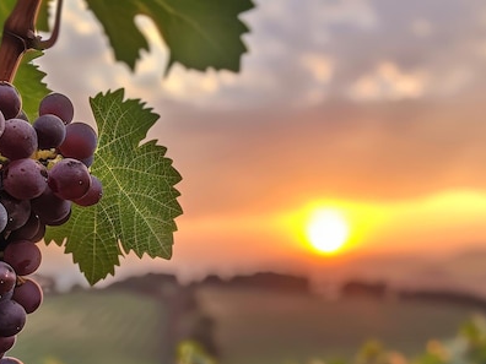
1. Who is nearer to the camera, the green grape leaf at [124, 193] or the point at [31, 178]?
The point at [31, 178] is the nearer one.
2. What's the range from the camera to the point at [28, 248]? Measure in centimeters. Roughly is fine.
Its depth is about 41 centimeters.
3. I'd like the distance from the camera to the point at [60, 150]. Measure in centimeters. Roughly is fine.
The depth is 42 centimeters.
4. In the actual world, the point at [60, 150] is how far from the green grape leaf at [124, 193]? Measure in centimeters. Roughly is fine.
That's roughly 4 centimeters.
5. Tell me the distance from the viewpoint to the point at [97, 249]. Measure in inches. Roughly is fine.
18 inches or so.
